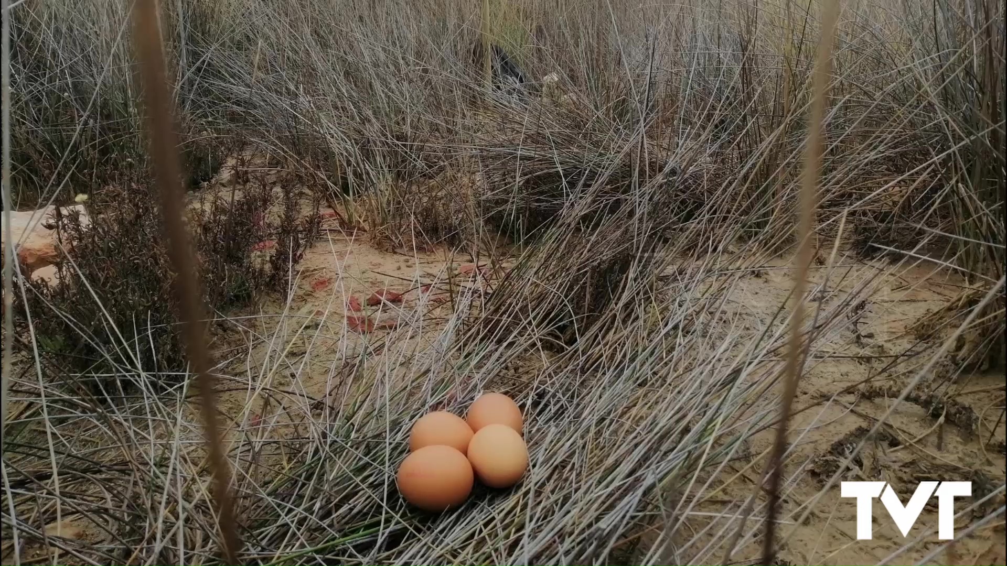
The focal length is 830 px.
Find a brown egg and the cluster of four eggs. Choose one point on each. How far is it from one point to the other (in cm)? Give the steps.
Brown egg: pixel (435, 477), depth ≈ 59.0 cm
Cluster of four eggs: pixel (463, 453), depth ≈ 63.1 cm
Gap across the image ≈ 2.0 cm
Depth gap = 63.1 − 59.0 = 4.1 cm
Total distance = √(gap across the image² + depth gap²) = √(2.0² + 4.1²) = 4.6 cm
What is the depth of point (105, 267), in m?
0.81
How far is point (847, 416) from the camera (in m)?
0.70
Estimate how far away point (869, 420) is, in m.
0.69
